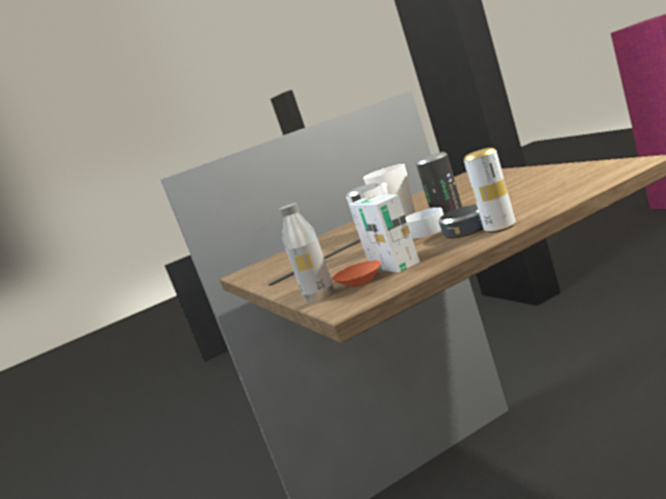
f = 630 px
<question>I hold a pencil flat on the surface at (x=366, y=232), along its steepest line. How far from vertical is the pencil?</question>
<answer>0 degrees</answer>
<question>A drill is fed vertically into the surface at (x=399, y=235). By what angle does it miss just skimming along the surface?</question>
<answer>0 degrees</answer>
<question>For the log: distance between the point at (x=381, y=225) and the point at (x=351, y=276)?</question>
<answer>11 cm</answer>
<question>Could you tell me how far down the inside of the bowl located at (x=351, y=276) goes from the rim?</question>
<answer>2 cm</answer>
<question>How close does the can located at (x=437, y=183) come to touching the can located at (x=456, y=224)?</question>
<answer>12 cm</answer>
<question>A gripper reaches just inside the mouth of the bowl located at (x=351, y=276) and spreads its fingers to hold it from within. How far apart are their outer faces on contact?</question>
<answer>8 cm</answer>
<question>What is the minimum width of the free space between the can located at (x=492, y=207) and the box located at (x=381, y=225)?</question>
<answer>13 cm</answer>
